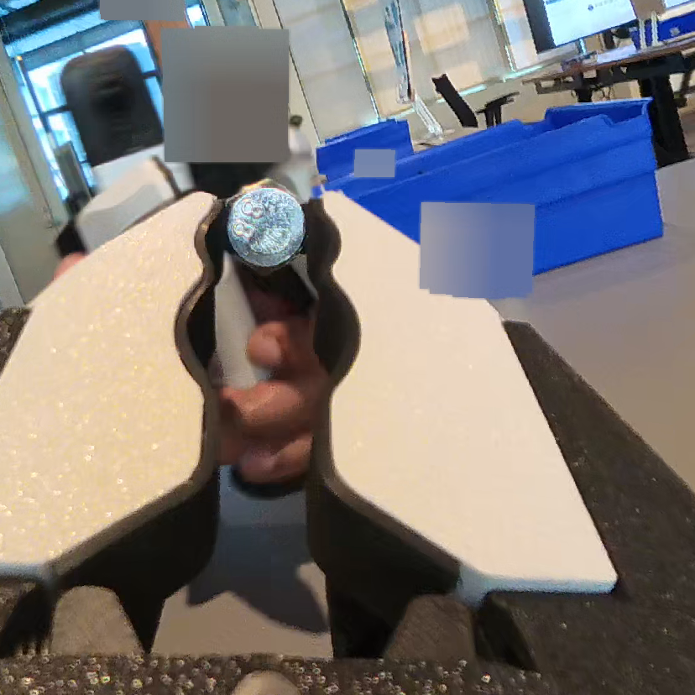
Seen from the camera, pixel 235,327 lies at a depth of 0.243m.
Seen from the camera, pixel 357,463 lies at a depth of 0.078m.
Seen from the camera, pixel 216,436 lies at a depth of 0.078m.
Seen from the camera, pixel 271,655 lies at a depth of 0.245m.
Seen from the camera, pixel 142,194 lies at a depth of 0.166m.
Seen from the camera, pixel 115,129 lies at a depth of 0.280m.
